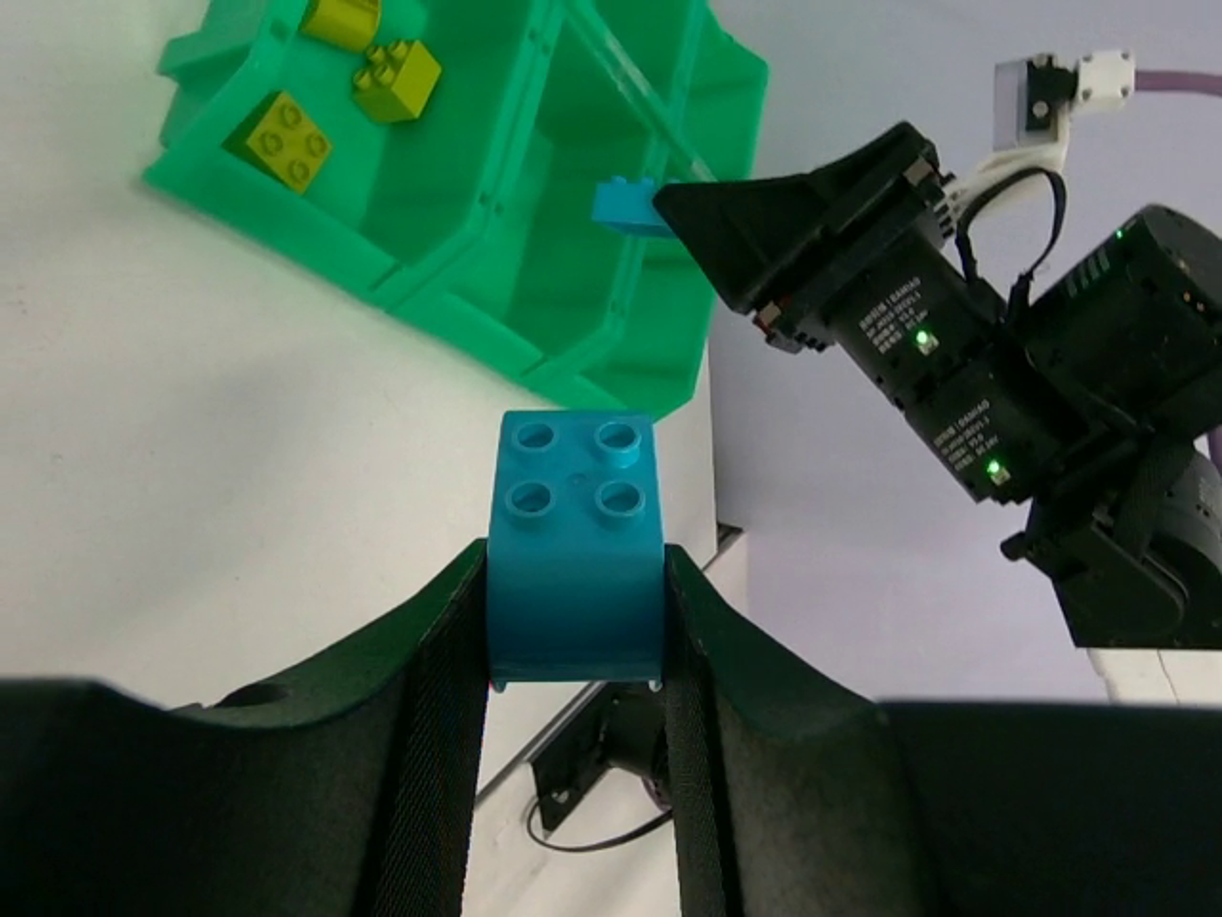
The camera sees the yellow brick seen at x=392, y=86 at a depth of 14 inches.
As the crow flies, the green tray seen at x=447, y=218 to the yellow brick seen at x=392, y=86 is 3 inches.
